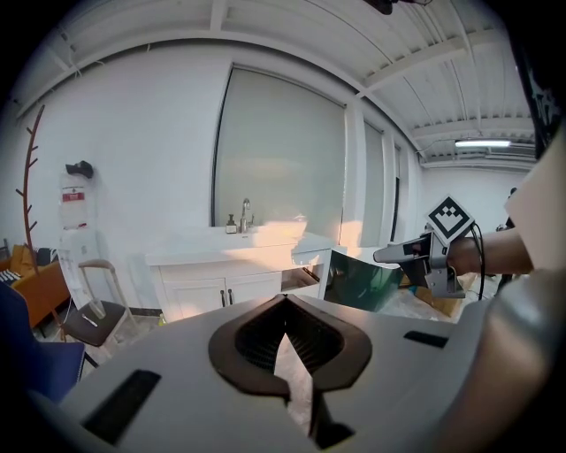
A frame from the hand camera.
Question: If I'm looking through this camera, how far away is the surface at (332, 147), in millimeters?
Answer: Maybe 1474 millimeters.

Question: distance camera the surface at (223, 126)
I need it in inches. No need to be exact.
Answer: I'd say 39 inches.

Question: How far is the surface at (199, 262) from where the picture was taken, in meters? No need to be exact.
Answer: Close to 0.50 meters.

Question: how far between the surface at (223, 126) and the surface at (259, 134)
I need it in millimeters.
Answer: About 347 millimeters, straight-line.

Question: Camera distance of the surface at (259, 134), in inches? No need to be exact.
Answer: I'd estimate 44 inches.

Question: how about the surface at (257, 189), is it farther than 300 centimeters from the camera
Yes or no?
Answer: no

